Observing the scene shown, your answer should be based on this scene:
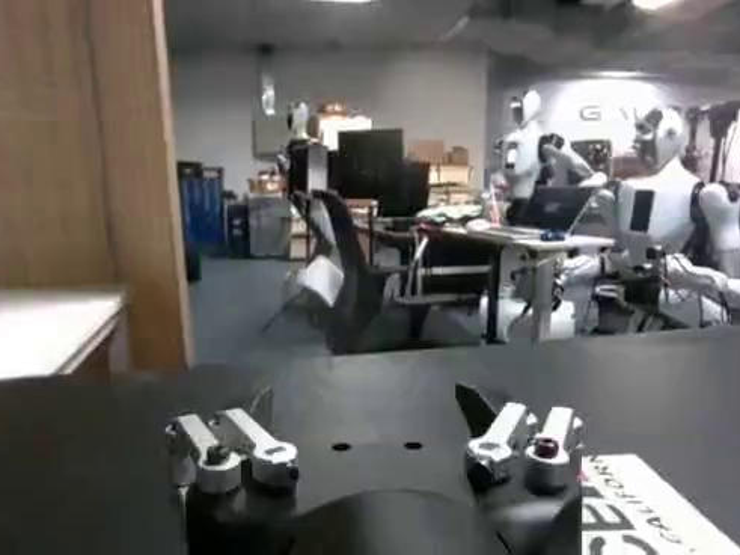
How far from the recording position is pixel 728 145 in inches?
95.26

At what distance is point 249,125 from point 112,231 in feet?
19.264

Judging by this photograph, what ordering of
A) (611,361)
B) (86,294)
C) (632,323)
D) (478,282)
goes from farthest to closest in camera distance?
1. (478,282)
2. (632,323)
3. (86,294)
4. (611,361)

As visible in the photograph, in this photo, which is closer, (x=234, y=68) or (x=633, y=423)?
(x=633, y=423)

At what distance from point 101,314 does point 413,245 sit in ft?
5.661

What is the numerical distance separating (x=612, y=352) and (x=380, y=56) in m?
6.690

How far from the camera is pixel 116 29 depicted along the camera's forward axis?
1.022 meters

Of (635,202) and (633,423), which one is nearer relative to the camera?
(633,423)

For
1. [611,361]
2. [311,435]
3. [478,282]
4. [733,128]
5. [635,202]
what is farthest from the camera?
[478,282]

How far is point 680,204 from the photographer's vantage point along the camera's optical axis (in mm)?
1956

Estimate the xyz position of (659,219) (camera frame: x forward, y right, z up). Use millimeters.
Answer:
(1996, 1127, 227)

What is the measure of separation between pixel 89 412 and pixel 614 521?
18.35 inches

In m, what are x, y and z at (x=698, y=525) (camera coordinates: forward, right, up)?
(0.321, 0.205, -0.155)

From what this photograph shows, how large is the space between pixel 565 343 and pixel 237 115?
682.8cm

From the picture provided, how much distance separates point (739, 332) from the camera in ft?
2.363

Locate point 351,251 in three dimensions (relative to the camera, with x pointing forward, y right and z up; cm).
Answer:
(173.2, -6.6, 9.2)

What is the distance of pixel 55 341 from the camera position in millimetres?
740

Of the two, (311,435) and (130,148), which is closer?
(311,435)

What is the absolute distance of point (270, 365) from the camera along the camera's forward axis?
60.8cm

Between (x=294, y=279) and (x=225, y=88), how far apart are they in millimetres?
3779

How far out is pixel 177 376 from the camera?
0.578m

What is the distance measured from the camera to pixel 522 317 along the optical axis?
9.469 feet

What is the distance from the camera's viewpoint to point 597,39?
20.481 ft
